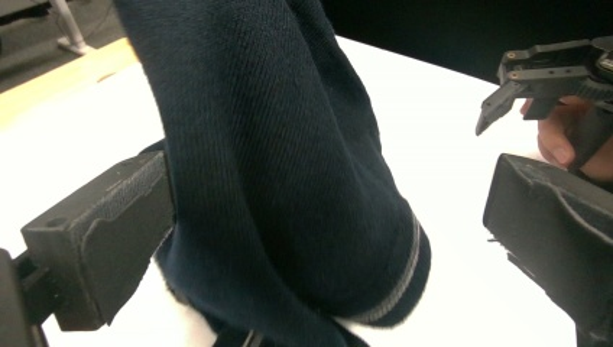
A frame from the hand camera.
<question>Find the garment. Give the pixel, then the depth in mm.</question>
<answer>(289, 166), 100 millimetres</answer>
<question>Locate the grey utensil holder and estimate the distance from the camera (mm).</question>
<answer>not in frame</answer>
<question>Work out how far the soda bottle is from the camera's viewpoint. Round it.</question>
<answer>not in frame</answer>
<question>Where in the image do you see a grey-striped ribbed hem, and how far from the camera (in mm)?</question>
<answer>(401, 282), 138 millimetres</answer>
